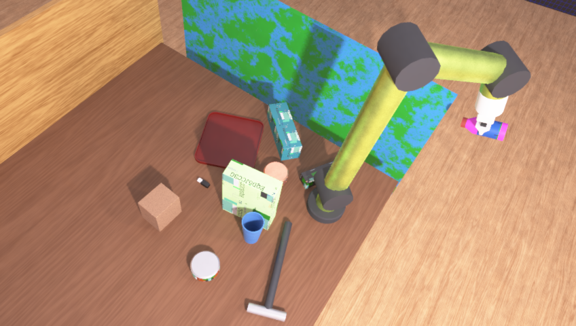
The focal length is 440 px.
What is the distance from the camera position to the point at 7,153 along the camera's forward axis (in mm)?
1399

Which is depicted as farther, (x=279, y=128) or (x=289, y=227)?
(x=279, y=128)

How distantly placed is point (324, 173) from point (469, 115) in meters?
1.74

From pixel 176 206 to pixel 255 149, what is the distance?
0.37 m

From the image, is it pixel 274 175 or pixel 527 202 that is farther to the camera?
pixel 527 202

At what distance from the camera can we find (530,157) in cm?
258.5

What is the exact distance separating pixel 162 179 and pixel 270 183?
42.2 centimetres

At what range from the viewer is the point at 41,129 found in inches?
57.89

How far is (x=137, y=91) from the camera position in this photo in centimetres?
163.0

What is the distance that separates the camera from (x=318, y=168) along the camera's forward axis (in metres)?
1.50

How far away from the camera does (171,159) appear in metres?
1.49

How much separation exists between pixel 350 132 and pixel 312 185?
399 millimetres

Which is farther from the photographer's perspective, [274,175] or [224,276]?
[274,175]

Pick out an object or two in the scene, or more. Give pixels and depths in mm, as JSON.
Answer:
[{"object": "cup", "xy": [252, 225], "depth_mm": 1352}, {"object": "tray", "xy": [229, 140], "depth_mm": 1555}, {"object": "bottle", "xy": [493, 132], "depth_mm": 1240}, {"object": "hammer", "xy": [274, 281], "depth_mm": 1275}]

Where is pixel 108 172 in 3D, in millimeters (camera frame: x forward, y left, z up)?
(1429, 590, -32)

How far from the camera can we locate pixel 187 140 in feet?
5.05

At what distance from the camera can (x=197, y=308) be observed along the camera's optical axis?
1230 mm

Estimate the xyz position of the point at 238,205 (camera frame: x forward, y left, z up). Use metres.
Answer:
(1.338, 0.151, -0.130)
